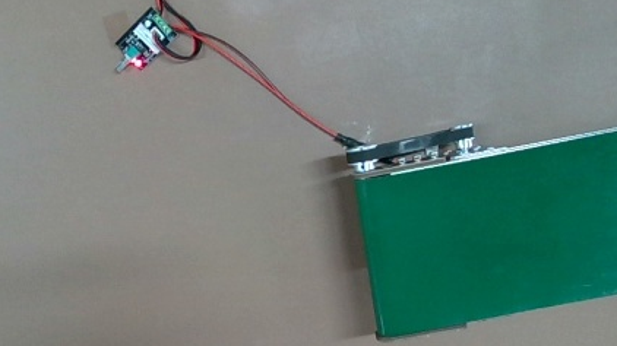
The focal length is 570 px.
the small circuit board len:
6 centimeters.
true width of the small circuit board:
3 centimeters.
